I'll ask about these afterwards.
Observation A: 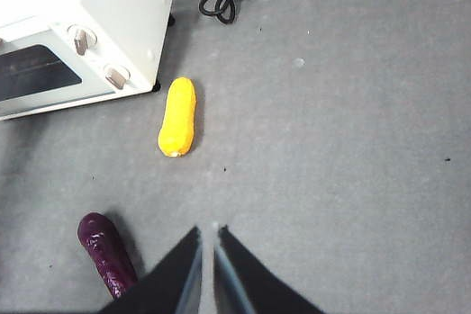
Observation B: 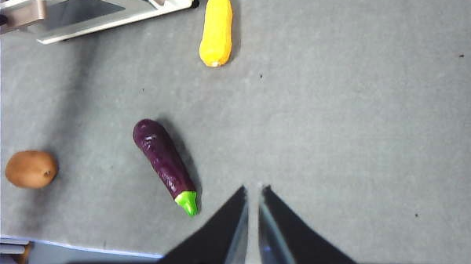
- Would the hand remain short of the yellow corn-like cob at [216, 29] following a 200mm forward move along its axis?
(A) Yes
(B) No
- A
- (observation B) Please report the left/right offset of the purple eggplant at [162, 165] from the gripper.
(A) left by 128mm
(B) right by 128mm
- A
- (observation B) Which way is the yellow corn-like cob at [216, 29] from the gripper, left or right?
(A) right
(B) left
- B
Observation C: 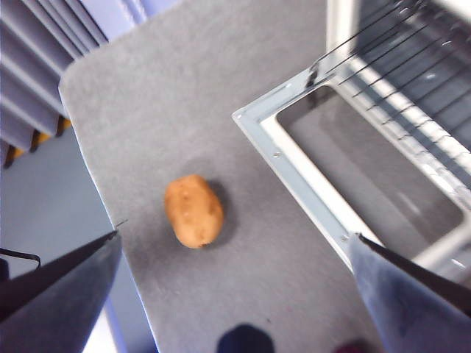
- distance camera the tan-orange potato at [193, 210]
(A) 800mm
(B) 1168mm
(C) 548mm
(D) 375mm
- D
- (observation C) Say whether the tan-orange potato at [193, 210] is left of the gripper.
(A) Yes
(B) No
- A
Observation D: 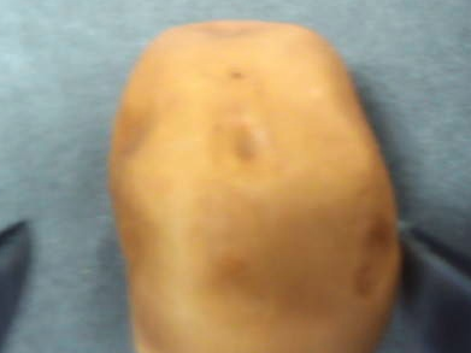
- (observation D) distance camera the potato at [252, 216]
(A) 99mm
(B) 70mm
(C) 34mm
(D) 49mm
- A
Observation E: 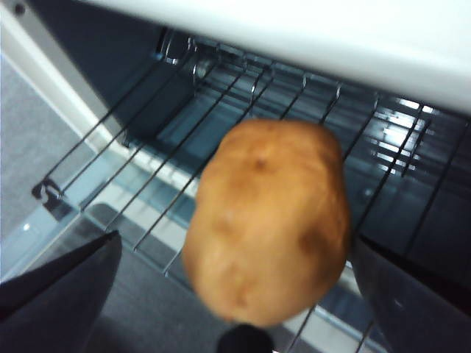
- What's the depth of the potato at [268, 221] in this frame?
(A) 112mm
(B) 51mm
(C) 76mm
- A
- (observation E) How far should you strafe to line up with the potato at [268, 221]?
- Right by 9mm.
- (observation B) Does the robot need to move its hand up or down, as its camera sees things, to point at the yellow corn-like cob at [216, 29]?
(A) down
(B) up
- B
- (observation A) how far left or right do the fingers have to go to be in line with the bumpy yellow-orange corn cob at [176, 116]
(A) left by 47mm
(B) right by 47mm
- A
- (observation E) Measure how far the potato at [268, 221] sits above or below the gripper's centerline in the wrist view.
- Up by 18mm.
